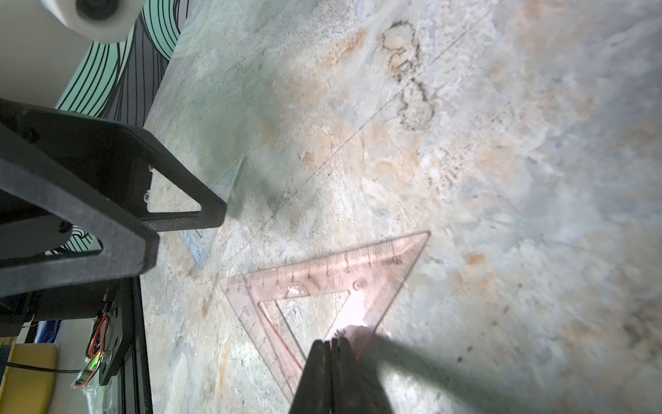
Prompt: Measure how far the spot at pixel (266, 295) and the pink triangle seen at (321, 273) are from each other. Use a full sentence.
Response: The spot at pixel (266, 295) and the pink triangle seen at (321, 273) sit about 0.040 m from each other.

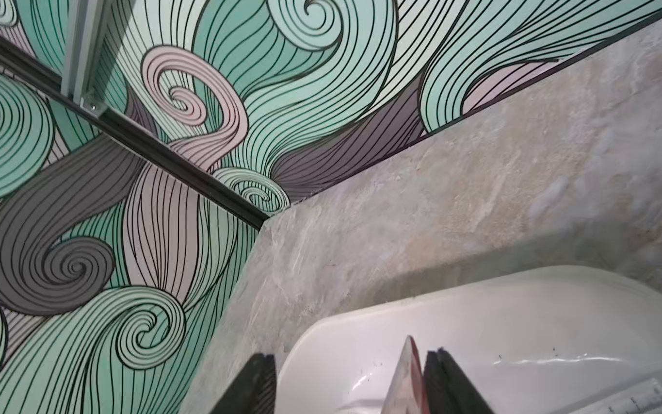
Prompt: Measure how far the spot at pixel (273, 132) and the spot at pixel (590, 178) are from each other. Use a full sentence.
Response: The spot at pixel (273, 132) and the spot at pixel (590, 178) sit about 0.401 m from each other.

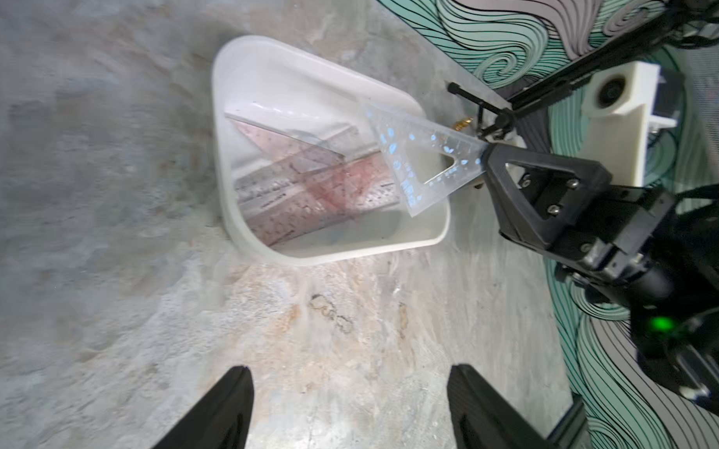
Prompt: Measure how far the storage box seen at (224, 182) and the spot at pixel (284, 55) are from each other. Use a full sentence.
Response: The storage box seen at (224, 182) and the spot at pixel (284, 55) sit about 0.120 m from each other.

